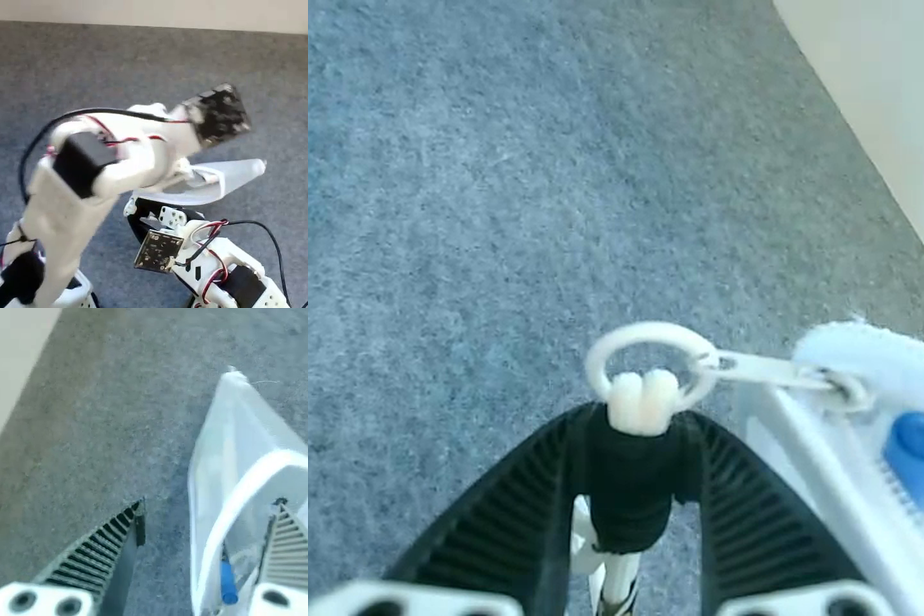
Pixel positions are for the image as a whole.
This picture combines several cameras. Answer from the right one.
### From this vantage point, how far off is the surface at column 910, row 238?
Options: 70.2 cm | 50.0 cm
50.0 cm

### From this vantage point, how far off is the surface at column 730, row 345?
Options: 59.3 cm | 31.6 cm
31.6 cm

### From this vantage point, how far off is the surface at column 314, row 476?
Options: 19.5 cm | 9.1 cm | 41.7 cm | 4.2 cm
19.5 cm

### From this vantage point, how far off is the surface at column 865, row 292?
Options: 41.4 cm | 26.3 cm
41.4 cm

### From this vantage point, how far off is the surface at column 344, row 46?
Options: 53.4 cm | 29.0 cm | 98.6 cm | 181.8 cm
29.0 cm

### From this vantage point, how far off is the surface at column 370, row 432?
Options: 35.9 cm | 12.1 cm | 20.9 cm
20.9 cm

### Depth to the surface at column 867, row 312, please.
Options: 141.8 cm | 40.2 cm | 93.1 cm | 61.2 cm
40.2 cm

